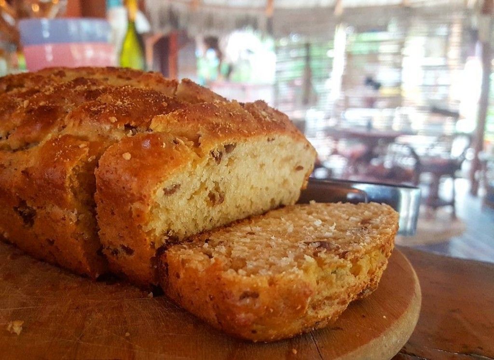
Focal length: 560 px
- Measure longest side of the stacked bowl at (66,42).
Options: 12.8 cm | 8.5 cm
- 12.8 cm
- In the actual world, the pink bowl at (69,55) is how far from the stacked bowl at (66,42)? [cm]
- 1.8 cm
